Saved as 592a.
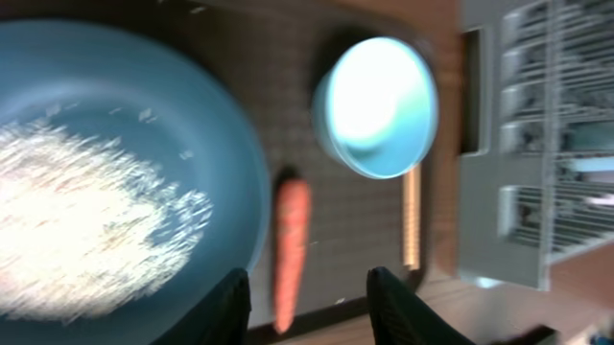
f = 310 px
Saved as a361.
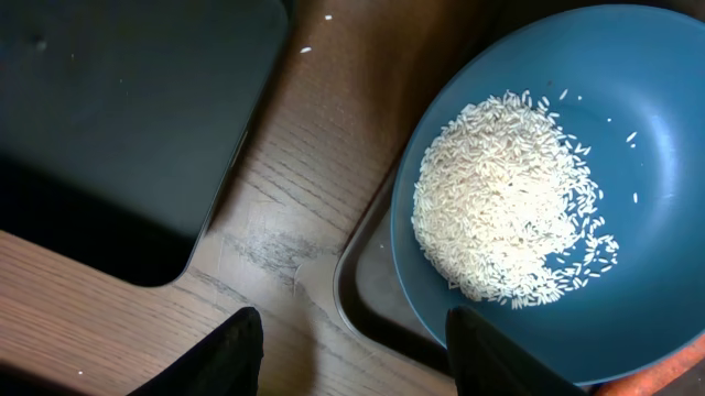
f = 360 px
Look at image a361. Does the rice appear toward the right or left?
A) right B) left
A
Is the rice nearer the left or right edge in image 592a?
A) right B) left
B
